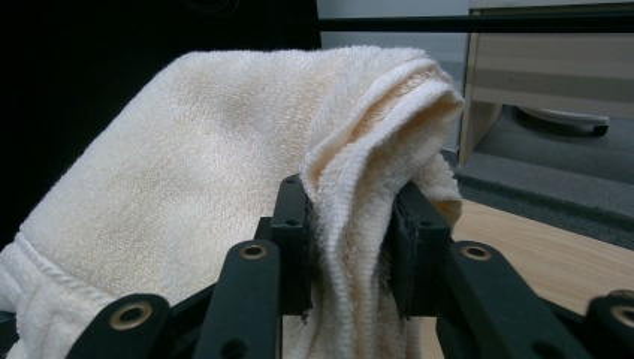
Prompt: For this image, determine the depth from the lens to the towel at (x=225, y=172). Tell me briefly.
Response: That's 4.0 inches.

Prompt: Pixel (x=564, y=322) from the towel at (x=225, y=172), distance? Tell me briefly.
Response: Approximately 3.6 inches.

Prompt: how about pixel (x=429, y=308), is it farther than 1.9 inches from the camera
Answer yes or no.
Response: Yes

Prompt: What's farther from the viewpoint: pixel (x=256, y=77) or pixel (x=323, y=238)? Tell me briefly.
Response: Pixel (x=256, y=77) is farther.

